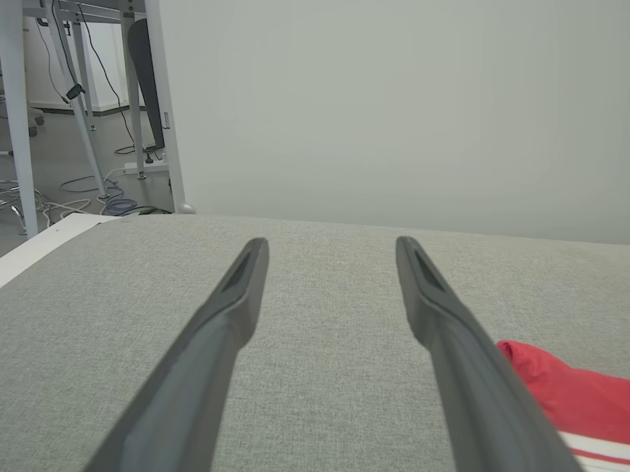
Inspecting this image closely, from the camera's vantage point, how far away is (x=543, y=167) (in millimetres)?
636

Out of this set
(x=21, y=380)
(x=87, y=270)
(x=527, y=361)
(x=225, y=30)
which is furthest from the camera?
(x=225, y=30)

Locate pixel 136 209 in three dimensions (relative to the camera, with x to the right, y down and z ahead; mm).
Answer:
(-716, -106, 1298)

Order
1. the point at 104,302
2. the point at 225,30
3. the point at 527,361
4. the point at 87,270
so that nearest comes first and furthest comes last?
the point at 527,361, the point at 104,302, the point at 87,270, the point at 225,30

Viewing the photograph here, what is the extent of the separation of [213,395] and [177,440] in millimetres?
12

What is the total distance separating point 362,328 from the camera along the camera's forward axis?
0.980 feet

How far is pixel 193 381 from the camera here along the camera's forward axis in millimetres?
66

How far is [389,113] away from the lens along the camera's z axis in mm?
624

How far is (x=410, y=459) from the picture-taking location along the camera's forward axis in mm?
209

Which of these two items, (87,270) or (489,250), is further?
(489,250)

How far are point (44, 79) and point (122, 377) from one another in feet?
10.72

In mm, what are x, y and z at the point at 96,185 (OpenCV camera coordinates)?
(-1025, -237, 1511)

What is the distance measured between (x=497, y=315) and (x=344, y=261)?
0.555 ft

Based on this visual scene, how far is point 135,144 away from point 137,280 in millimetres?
1386

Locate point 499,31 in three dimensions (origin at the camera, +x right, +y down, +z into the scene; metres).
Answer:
(0.319, -0.354, 0.533)

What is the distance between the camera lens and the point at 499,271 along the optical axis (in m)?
0.39

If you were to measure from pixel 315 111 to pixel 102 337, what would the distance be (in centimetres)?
52.7

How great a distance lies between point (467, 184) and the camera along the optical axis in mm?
674

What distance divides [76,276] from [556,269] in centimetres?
57.8

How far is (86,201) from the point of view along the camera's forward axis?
1.37 meters

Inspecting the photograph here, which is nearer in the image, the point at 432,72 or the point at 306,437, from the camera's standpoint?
the point at 306,437

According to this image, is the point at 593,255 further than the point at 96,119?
No

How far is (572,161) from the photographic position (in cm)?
62.1
